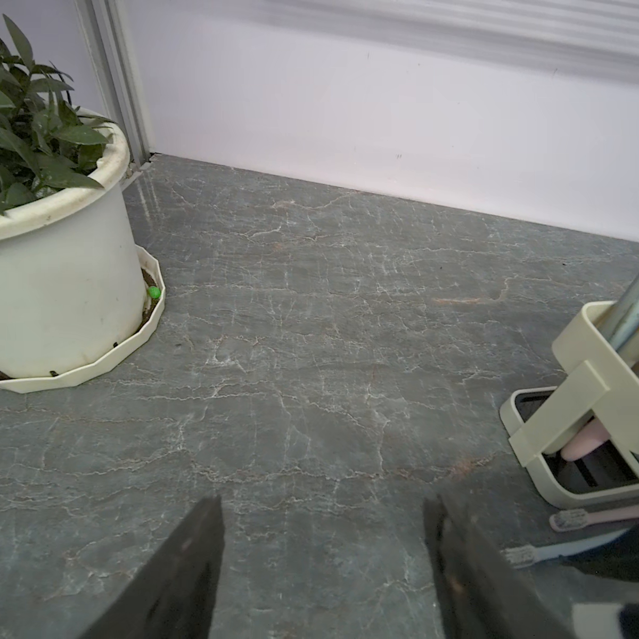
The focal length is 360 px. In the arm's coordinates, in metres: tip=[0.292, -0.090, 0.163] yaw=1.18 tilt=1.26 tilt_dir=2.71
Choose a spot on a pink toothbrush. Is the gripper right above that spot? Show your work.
Pink toothbrush: at (592, 435)
Spot straight below the gripper: (285, 614)
Error right in the image ≈ 0.188 m
Error up in the image ≈ 0.081 m
Image right, in the arm's axes = (cos(yaw), sin(yaw)) = (cos(1.18), sin(1.18)) = (0.381, 0.925)
Image up, in the arm's axes = (-sin(yaw), cos(yaw)) = (-0.925, 0.381)
Move = error right × image right + error up × image up = 0.188 × (0.381, 0.925) + 0.081 × (-0.925, 0.381) = (-0.003, 0.205) m
Goal = tip + move = (0.292, -0.090) + (-0.003, 0.205) = (0.289, 0.115) m
Distance to move = √((-0.003)² + 0.205²) = 0.205 m
Lined up (within 0.02 m)? 0.205 ≥ 0.02, so no
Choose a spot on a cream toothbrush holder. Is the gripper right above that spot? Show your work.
Cream toothbrush holder: at (628, 411)
Spot straight below the gripper: (285, 614)
Error right in the image ≈ 0.175 m
Error up in the image ≈ 0.072 m
Image right, in the arm's axes = (cos(yaw), sin(yaw)) = (cos(1.18), sin(1.18)) = (0.381, 0.925)
Image up, in the arm's axes = (-sin(yaw), cos(yaw)) = (-0.925, 0.381)
Move = error right × image right + error up × image up = 0.175 × (0.381, 0.925) + 0.072 × (-0.925, 0.381) = (0.000, 0.189) m
Goal = tip + move = (0.292, -0.090) + (0.000, 0.189) = (0.292, 0.099) m
Distance to move = √(0.000² + 0.189²) = 0.189 m
Lined up (within 0.02 m)? 0.189 ≥ 0.02, so no
